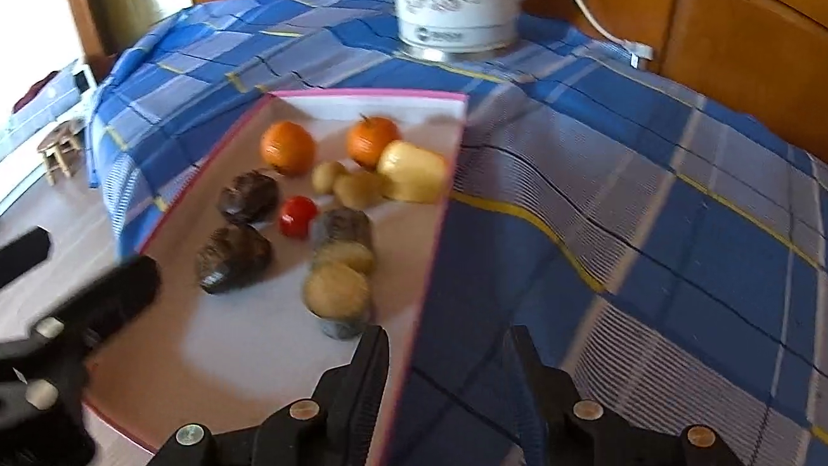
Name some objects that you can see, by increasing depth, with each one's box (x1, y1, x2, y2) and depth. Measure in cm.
- dark brown avocado: [195, 224, 273, 294]; 19.8 cm
- red tomato: [278, 196, 318, 239]; 22.8 cm
- dark brown avocado: [217, 171, 279, 224]; 23.3 cm
- orange fruit: [261, 122, 316, 176]; 26.0 cm
- orange fruit: [347, 117, 401, 171]; 26.2 cm

